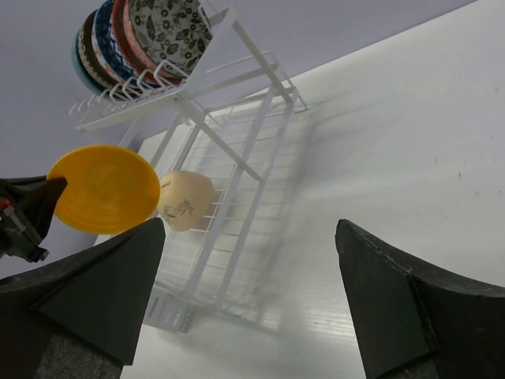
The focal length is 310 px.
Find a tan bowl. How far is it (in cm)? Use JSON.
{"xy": [186, 197], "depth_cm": 51.9}
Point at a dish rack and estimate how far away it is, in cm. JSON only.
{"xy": [233, 138], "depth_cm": 69.3}
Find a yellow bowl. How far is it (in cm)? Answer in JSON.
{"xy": [111, 193], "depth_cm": 40.8}
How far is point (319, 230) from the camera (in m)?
0.44
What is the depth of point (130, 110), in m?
0.41
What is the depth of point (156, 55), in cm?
39.9
